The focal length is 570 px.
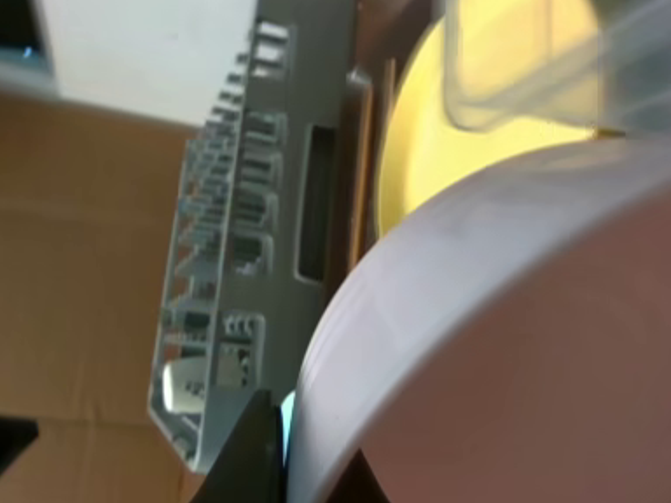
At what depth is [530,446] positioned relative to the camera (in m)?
0.122

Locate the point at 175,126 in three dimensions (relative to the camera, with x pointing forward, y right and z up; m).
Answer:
(1.156, -0.337, 0.263)

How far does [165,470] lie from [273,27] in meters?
0.866

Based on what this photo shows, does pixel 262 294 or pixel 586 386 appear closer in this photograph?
pixel 586 386

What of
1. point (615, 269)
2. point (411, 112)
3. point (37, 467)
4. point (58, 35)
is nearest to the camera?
point (615, 269)

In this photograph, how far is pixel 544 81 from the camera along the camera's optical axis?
13.5 centimetres

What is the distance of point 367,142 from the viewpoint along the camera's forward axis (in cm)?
47.1

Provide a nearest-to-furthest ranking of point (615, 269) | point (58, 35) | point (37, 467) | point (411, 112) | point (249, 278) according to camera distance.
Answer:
point (615, 269), point (411, 112), point (249, 278), point (58, 35), point (37, 467)

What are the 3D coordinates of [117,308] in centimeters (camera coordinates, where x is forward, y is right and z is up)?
(106.8, -42.2, -11.0)

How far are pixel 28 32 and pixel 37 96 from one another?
15.5 centimetres

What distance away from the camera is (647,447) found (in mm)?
123

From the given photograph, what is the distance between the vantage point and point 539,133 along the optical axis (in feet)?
0.909

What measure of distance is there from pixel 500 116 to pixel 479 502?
9.4 cm

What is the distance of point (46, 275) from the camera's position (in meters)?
1.027

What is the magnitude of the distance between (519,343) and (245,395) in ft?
1.267

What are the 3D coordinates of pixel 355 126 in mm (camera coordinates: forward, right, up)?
(497, 16, 110)

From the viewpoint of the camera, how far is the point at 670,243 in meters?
0.108

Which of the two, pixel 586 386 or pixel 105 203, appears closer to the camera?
pixel 586 386

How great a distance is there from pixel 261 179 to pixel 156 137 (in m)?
0.714

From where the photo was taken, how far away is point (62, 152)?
1.067m

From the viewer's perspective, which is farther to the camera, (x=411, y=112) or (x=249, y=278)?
(x=249, y=278)

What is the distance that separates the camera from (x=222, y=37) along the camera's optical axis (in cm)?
79.4

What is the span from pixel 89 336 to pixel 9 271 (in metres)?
0.191
